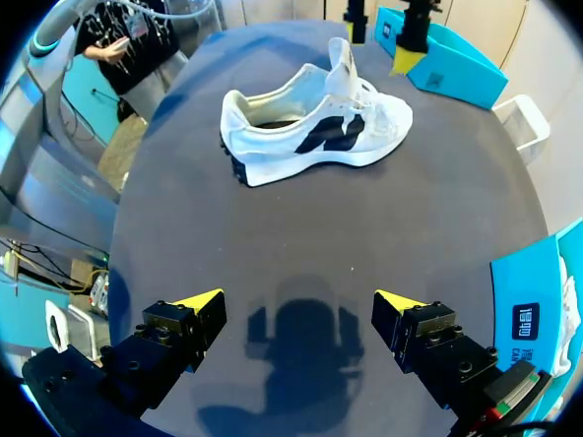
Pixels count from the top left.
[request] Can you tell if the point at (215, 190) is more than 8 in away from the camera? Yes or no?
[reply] yes
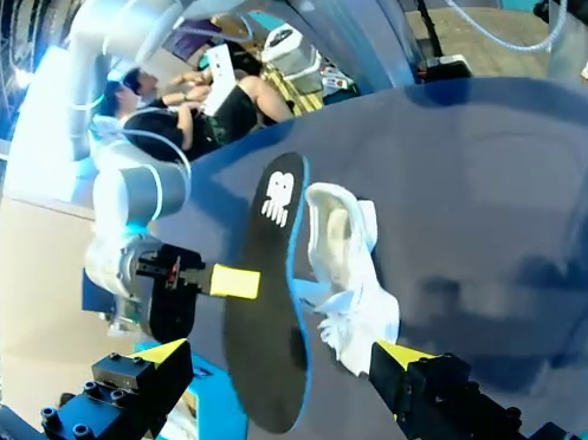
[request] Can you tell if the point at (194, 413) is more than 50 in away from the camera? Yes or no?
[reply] no
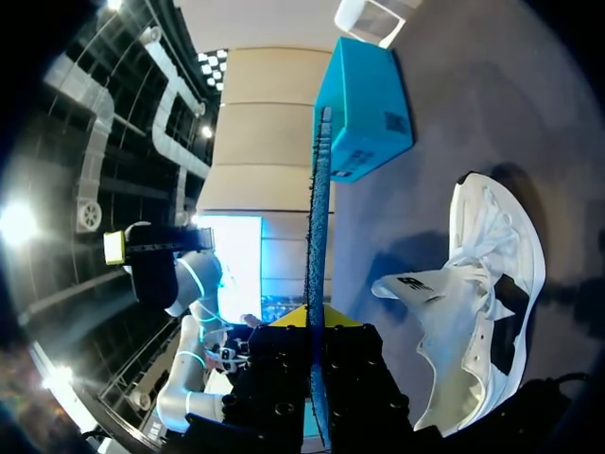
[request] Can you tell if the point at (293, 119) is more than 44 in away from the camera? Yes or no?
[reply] yes
